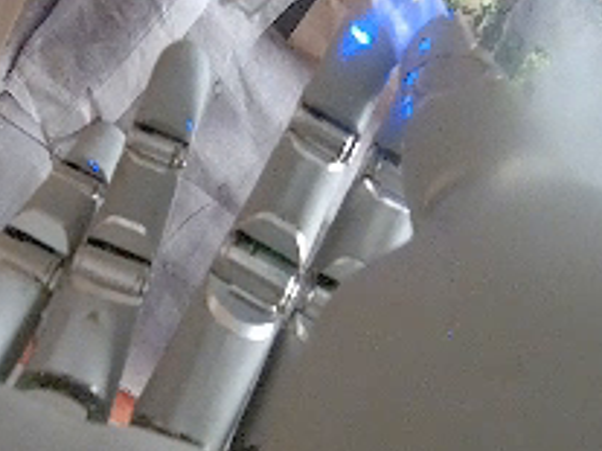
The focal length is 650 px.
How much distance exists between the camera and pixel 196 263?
2.379ft

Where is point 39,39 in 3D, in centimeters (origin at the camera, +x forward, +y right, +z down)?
(63.7, -26.6, -17.3)

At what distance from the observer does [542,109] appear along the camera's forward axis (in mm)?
754

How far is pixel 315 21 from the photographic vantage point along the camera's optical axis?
705 mm

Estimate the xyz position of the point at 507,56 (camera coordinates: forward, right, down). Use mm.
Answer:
(723, 207, -159)

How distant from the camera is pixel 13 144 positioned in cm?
65.7

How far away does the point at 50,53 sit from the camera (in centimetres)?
64.2

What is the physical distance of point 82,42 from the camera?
645 mm

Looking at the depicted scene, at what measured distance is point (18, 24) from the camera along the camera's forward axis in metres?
0.630

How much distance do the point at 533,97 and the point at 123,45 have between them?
437 mm

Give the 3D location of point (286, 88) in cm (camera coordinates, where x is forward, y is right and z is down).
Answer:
(71.7, -2.1, -13.5)

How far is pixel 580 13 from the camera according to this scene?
733mm

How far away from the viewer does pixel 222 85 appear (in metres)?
0.690
